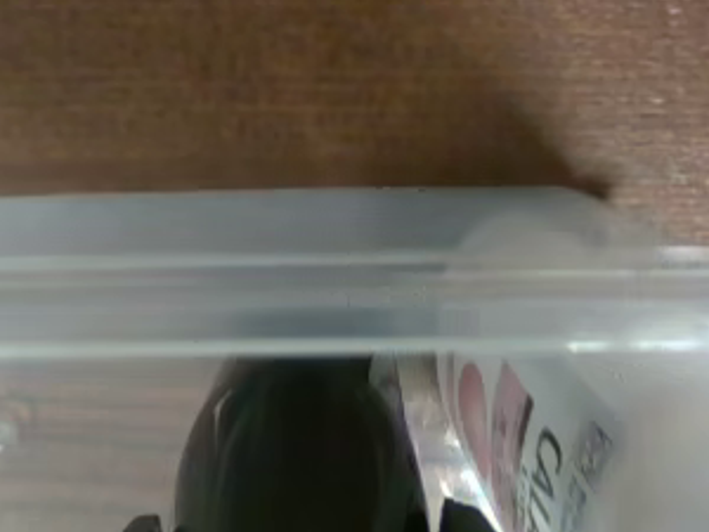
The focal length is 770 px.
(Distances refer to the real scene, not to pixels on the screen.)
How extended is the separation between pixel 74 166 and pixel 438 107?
8.1 cm

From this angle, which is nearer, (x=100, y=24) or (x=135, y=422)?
(x=100, y=24)

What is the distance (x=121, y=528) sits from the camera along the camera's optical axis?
195 millimetres

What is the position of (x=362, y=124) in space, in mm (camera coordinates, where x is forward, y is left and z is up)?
(168, -1, 31)

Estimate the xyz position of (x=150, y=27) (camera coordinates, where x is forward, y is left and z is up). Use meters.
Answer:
(0.159, 0.043, 0.051)

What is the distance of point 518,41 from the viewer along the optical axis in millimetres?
165

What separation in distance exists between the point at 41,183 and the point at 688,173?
143 mm

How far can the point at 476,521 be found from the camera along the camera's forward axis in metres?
0.089

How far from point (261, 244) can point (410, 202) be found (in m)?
0.034

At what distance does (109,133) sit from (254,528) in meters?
0.108

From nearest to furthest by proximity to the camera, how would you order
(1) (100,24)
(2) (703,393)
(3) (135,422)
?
(2) (703,393)
(1) (100,24)
(3) (135,422)

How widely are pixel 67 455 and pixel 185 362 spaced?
4.1cm

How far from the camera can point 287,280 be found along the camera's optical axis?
169 mm

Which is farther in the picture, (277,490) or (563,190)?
(563,190)

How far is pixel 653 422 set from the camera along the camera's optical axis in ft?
0.288

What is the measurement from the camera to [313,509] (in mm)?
88

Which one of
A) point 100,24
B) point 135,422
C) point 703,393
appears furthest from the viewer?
point 135,422

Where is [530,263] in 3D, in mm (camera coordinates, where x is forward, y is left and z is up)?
(161, -35, 0)

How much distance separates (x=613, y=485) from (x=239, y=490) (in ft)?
0.141

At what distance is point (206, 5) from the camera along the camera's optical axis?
0.158 meters

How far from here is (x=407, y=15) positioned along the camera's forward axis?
0.530ft

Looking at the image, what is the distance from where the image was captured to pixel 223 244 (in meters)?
0.173

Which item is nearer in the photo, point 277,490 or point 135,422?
point 277,490
